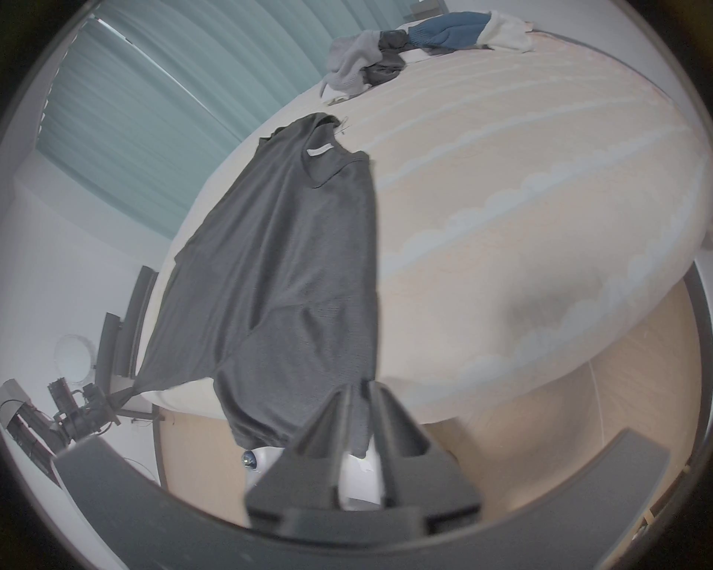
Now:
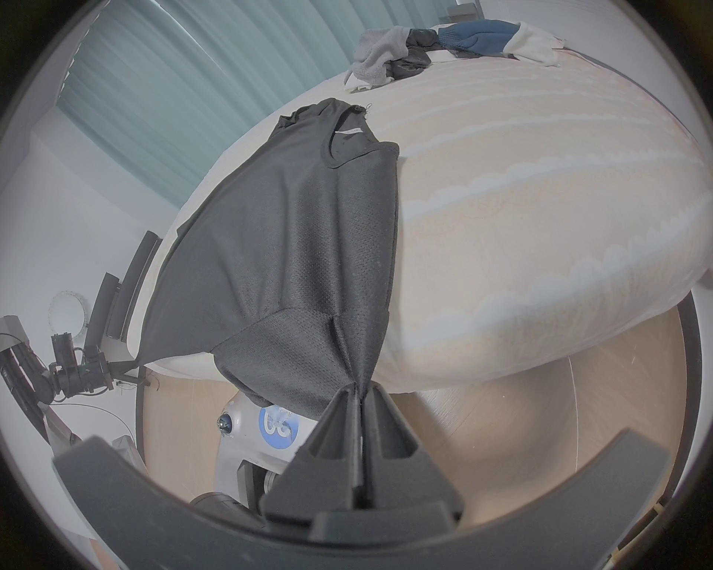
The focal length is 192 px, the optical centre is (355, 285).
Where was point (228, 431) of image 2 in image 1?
[254, 467]
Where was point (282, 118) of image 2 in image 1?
[261, 140]
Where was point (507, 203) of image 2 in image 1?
[530, 226]
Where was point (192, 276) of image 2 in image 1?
[192, 323]
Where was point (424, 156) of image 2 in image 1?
[426, 173]
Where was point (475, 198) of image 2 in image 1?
[494, 223]
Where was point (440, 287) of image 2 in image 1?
[471, 336]
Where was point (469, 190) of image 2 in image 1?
[486, 214]
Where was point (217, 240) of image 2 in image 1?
[212, 283]
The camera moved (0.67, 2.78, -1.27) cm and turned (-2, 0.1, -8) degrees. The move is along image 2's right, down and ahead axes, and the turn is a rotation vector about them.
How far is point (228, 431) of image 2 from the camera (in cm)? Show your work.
Match in image 1: (254, 467)
Lens distortion: too large to triangulate
Estimated depth ~ 29.4 cm
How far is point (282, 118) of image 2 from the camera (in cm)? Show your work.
Match in image 1: (261, 140)
Lens distortion: too large to triangulate
Estimated depth ~ 32.3 cm
